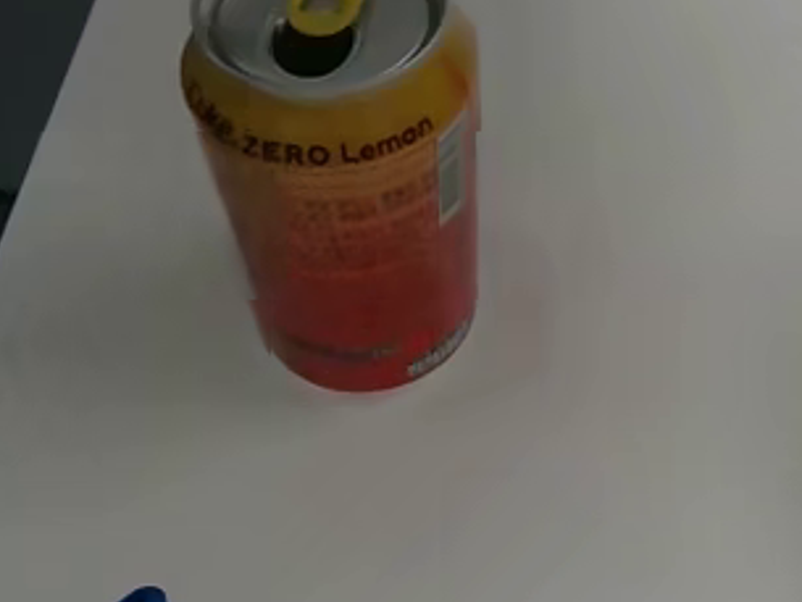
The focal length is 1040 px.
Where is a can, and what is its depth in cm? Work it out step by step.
Location: (337, 164)
Opposite edges: (209, 157), (474, 157)
Span in the image = 474 - 209 = 265 px
Physical span ≈ 6.0 cm
Depth = focal length * physical span / span in the image = 1040 * 6.0 / 265 = 23.5 cm
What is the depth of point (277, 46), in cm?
21.6
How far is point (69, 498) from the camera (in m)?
0.277
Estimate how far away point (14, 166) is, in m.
1.355
